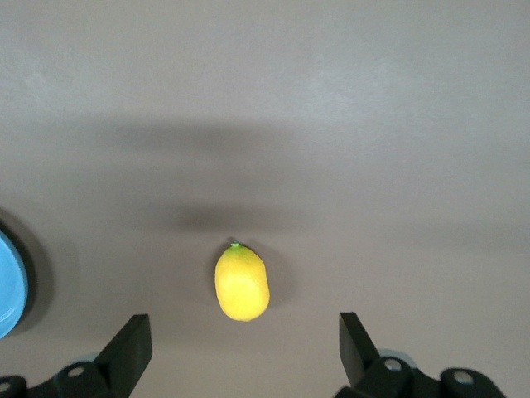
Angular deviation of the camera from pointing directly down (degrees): 14°
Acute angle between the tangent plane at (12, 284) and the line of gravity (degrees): 77°
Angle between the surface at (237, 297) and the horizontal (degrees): 0°
